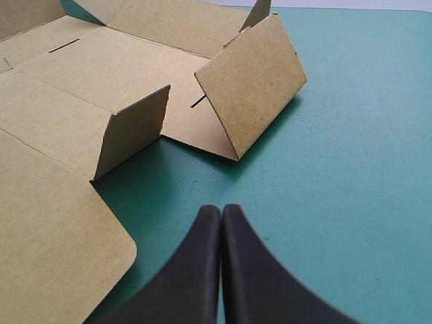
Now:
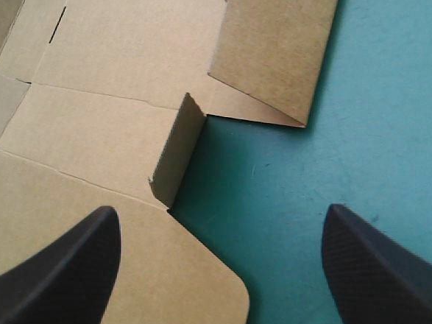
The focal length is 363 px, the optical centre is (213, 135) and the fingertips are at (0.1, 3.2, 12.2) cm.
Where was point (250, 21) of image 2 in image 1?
[233, 69]
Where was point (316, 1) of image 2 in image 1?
[275, 91]
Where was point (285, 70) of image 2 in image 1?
[241, 112]
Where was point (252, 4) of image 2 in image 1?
[238, 62]
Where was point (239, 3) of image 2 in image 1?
[231, 55]
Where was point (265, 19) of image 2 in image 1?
[242, 75]
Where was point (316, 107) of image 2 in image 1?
[249, 157]
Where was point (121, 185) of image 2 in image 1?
[56, 153]
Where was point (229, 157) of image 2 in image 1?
[166, 167]
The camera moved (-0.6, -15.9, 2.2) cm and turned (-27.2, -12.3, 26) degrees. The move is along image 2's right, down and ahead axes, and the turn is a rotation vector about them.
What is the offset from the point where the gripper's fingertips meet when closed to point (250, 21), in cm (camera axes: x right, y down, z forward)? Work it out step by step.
In image 1: (233, 69)
Lens distortion: small
With the camera's turn undone = (233, 69) rotated by (27.2, 12.3, -26) degrees = (240, -166)
Disparity in y = -166 - 21 = -187 px
Pixels from centre = -166 - 135 = -301 px
Depth = (focal length * move down - pixels from centre * move ahead) / disparity = (363 * (-15.9) - (-301) * 2.2) / (-187) = (-5771.7 - (-662.2)) / (-187) = -5109.5 / (-187) = 27.3 cm
Right of the camera = (x - centre x) * depth / focal length = (250 - 213) * 27.3 / 363 = 2.8 cm
Down from the camera = (y - centre y) * depth / focal length = (21 - 135) * 27.3 / 363 = -8.6 cm
From the fingertips = (right, down, depth) - fingertips = (2.8, -8.6, 27.3) - (0.1, 3.2, 12.2) = (2.7, -11.8, 15.1) cm
Would the fingertips close on that exact spot? no
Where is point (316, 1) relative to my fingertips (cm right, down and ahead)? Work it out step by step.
In image 1: (275, 91)
Lens distortion: small
With the camera's turn undone = (275, 91) rotated by (27.2, 12.3, -26) degrees = (302, -168)
Disparity in y = -168 - 1 = -169 px
Pixels from centre = -168 - 135 = -303 px
Depth = (focal length * move down - pixels from centre * move ahead) / disparity = (363 * (-15.9) - (-303) * 2.2) / (-169) = (-5771.7 - (-666.6)) / (-169) = -5105.1 / (-169) = 30.2 cm
Right of the camera: about 8.4 cm
Down from the camera: about -11.1 cm
From the fingertips = (right, down, depth) - fingertips = (8.4, -11.1, 30.2) - (0.1, 3.2, 12.2) = (8.3, -14.3, 18.0) cm
Would the fingertips close on that exact spot? no
